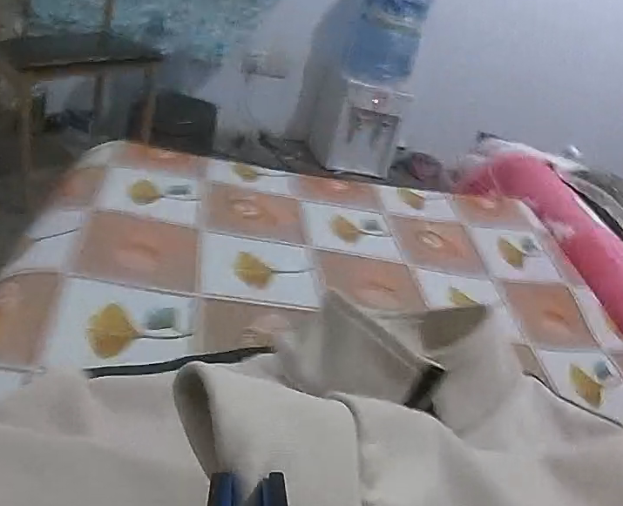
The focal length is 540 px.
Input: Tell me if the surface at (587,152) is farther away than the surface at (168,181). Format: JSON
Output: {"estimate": true}
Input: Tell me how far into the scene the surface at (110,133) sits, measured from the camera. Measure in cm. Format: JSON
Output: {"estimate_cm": 171.1}
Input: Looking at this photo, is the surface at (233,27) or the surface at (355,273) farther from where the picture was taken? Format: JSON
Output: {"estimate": "surface at (233,27)"}
